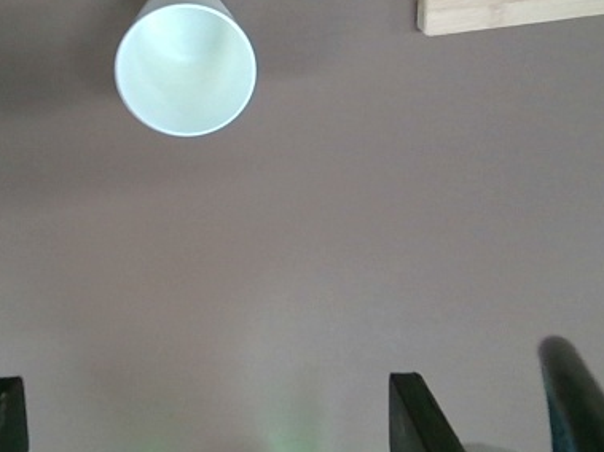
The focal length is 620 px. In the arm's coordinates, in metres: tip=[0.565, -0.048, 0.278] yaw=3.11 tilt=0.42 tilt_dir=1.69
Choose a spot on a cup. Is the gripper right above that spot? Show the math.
Cup: pixel (185, 69)
Going straight down, the gripper lands at: (196, 38)
Offset right in the picture: about -0.007 m
Offset up in the picture: about -0.019 m
Picture right, in the arm's axes = (cos(yaw), sin(yaw)) = (cos(3.11), sin(3.11)) = (-1.000, 0.032)
Picture up, in the arm's axes = (-sin(yaw), cos(yaw)) = (-0.032, -1.000)
Move = offset right * picture right + offset up * picture up = -0.007 * (-1.000, 0.032) + (-0.019) * (-0.032, -1.000) = (0.008, 0.019) m
Target = tip + move = (0.565, -0.048) + (0.008, 0.019) = (0.573, -0.029) m
Length of the move = sqrt(0.008^2 + 0.019^2) = 0.021 m
Lined up (within 0.02 m)? 0.021 >= 0.02, so no
